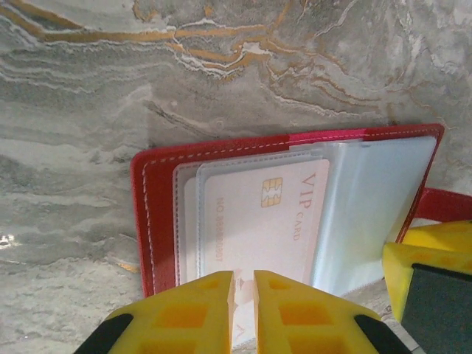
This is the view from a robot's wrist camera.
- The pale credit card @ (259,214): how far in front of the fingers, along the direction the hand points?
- 0.028 metres
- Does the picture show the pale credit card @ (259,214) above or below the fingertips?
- above
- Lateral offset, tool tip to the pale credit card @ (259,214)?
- right by 0.006 metres
